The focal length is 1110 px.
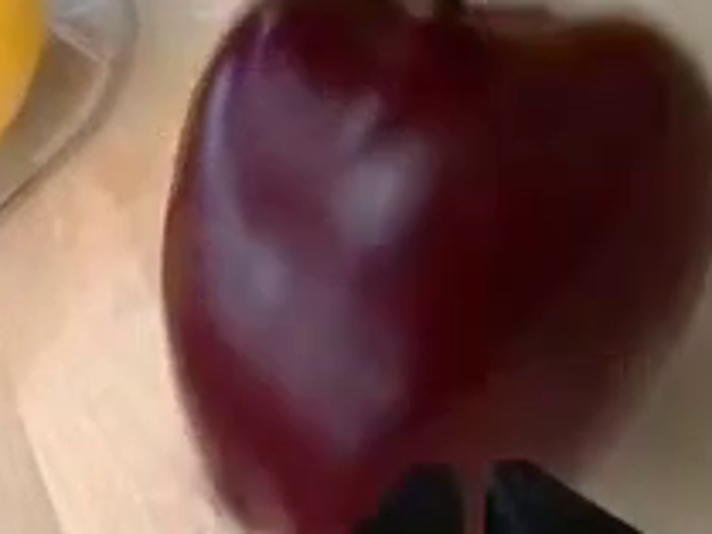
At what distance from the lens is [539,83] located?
12.1 cm

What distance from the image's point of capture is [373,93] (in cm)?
12.3

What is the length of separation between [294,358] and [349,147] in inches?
0.97

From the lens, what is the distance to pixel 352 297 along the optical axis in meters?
0.121

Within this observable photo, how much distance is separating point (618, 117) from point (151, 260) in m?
0.153

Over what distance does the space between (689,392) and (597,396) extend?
0.052 m

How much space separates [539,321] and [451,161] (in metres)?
0.020

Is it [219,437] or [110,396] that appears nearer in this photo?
[219,437]

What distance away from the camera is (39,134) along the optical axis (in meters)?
0.289

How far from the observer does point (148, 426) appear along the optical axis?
0.238 metres

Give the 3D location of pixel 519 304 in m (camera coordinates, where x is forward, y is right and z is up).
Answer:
(0.119, 0.018, -0.004)

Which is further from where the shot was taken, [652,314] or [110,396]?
[110,396]

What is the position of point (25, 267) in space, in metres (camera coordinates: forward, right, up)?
(0.280, -0.083, 0.000)

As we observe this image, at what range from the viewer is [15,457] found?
0.258 metres

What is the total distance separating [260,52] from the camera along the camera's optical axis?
0.133 metres

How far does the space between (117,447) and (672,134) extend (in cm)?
15.5

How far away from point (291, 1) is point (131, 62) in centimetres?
15.6

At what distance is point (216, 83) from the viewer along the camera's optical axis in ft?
0.452

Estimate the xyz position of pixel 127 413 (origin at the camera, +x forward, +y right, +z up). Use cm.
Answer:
(24.3, -5.0, -3.2)

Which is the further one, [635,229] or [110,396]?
[110,396]

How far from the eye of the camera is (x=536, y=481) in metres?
0.095
